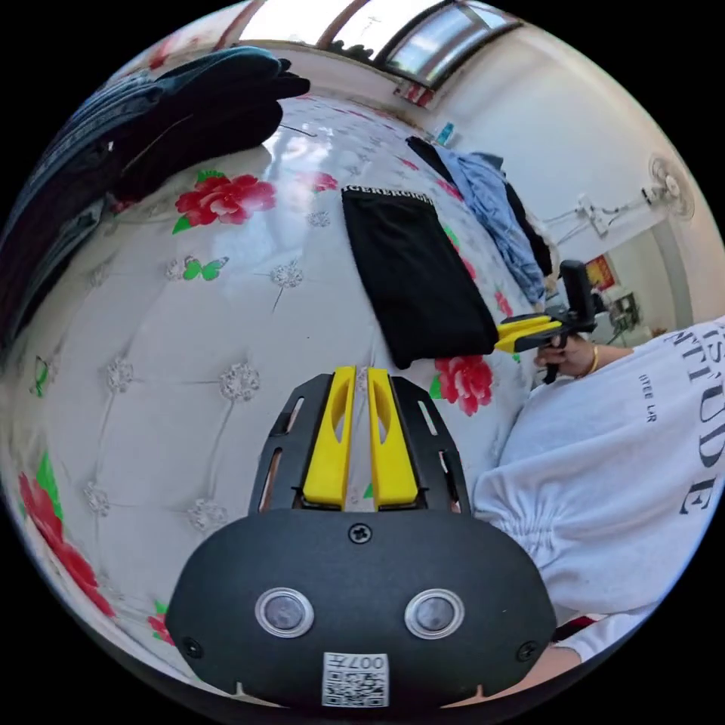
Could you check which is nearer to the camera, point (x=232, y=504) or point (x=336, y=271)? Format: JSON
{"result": "point (x=232, y=504)"}
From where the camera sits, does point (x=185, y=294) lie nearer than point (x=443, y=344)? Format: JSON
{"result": true}
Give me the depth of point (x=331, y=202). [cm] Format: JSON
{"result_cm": 31.1}
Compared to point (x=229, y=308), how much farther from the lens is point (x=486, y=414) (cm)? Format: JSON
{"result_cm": 12.9}
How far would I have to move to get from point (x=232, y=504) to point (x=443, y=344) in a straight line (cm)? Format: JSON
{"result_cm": 31.2}
